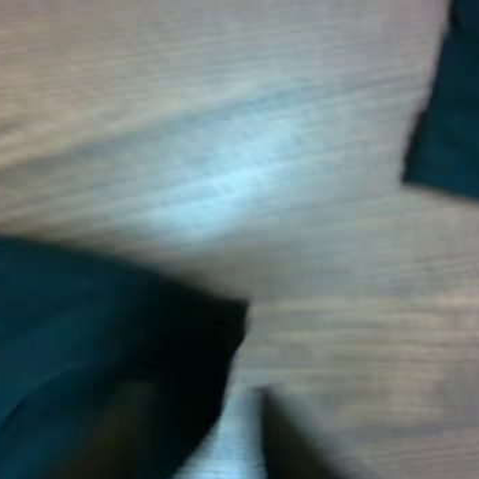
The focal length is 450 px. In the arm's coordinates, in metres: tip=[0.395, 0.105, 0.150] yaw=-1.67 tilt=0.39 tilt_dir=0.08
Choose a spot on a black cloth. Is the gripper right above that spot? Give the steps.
Black cloth: pixel (11, 357)
Going straight down, the gripper lands at: (220, 294)
Error right in the image: about -0.118 m
Error up in the image: about -0.037 m
Image right, in the arm's axes = (cos(yaw), sin(yaw)) = (cos(-1.67), sin(-1.67)) = (-0.099, -0.995)
Image up, in the arm's axes = (-sin(yaw), cos(yaw)) = (0.995, -0.099)
Move = error right * image right + error up * image up = -0.118 * (-0.099, -0.995) + (-0.037) * (0.995, -0.099) = (-0.025, 0.121) m
Goal = tip + move = (0.395, 0.105) + (-0.025, 0.121) = (0.370, 0.226) m
Distance to move = sqrt((-0.025)^2 + 0.121^2) = 0.124 m
Lined up (within 0.02 m)? 0.124 >= 0.02, so no
